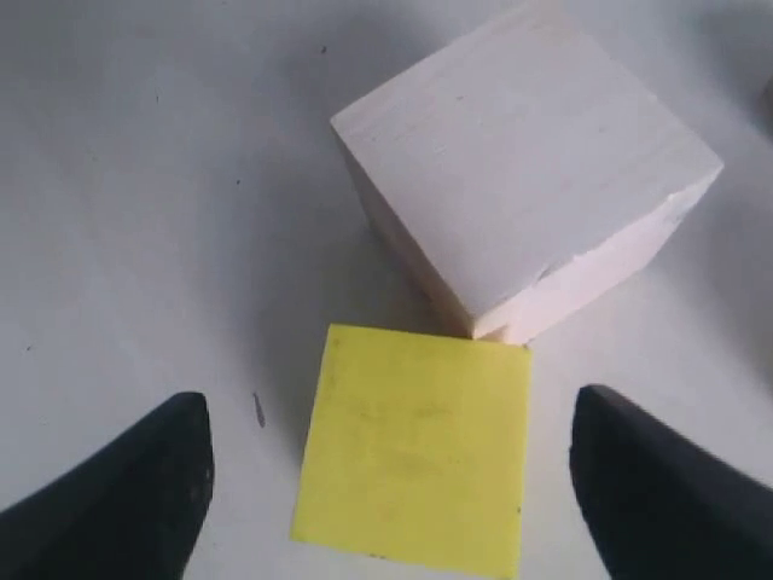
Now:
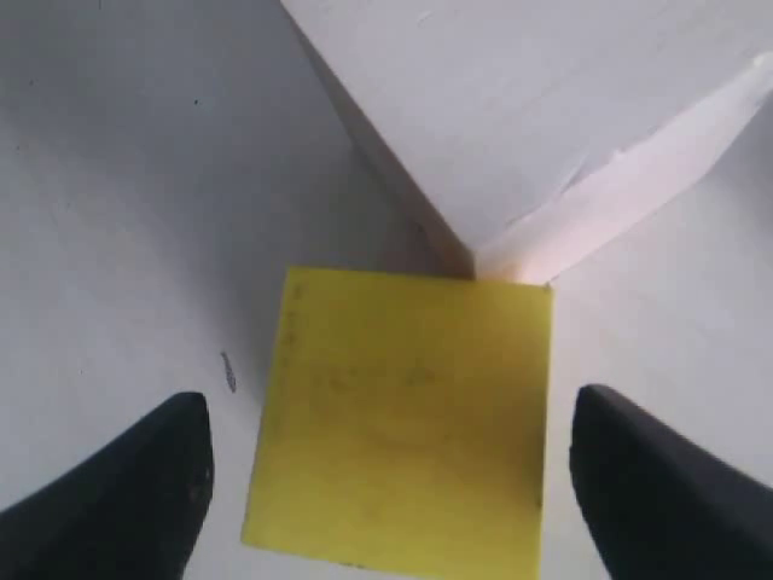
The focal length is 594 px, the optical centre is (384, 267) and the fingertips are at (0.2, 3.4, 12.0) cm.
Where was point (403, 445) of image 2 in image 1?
[417, 465]
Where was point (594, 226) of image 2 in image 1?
[562, 303]
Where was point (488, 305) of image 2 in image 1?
[483, 358]
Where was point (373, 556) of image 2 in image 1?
[392, 549]
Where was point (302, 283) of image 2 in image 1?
[340, 336]
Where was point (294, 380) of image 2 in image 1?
[334, 410]
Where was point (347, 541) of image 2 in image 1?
[372, 538]
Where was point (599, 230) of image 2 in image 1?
[566, 305]
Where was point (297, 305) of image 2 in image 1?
[337, 353]
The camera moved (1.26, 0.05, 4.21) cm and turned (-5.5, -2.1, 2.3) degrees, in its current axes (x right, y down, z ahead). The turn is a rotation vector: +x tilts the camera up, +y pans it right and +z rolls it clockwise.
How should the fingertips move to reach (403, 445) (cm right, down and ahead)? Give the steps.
In image 1: (417, 465)
Lens distortion: small
Without the rotation = (417, 465) rotated by (5.5, 2.1, -2.3) degrees = (444, 402)
Parallax in y = 402 - 445 = -43 px
Pixels from centre = 402 - 267 = 135 px
Depth = (focal length * move down - pixels from centre * move ahead) / parallax = (594 * 0.05 - 135 * 4.21) / (-43) = (29.7 - 568.35) / (-43) = -538.65 / (-43) = 12.5 cm
Right of the camera = (x - centre x) * depth / focal length = (403 - 384) * 12.5 / 594 = 0.4 cm
Down from the camera = (y - centre y) * depth / focal length = (445 - 267) * 12.5 / 594 = 3.7 cm
From the fingertips = (right, down, depth) - fingertips = (0.4, 3.7, 12.5) - (0.2, 3.4, 12.0) = (0.2, 0.3, 0.5) cm
Between the fingers? yes
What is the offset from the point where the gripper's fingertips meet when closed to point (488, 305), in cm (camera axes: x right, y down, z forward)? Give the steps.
In image 1: (483, 358)
Lens distortion: small
Without the rotation = (483, 358) rotated by (5.5, 2.1, -2.3) degrees = (507, 296)
Parallax in x = 507 - 488 = 19 px
Pixels from centre = 507 - 384 = 123 px
Depth = (focal length * move right - pixels from centre * move ahead) / parallax = (594 * 1.26 - 123 * 4.21) / 19 = (748.44 - 517.83) / 19 = 230.61 / 19 = 12.1 cm
Right of the camera = (x - centre x) * depth / focal length = (488 - 384) * 12.1 / 594 = 2.1 cm
Down from the camera = (y - centre y) * depth / focal length = (305 - 267) * 12.1 / 594 = 0.8 cm
From the fingertips = (right, down, depth) - fingertips = (2.1, 0.8, 12.1) - (0.2, 3.4, 12.0) = (1.9, -2.6, 0.1) cm
Between the fingers? no
